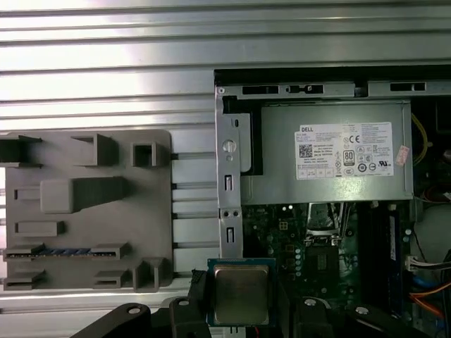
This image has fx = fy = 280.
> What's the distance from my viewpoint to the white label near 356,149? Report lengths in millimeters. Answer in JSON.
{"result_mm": 217}
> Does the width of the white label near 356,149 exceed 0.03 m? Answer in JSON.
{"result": true}
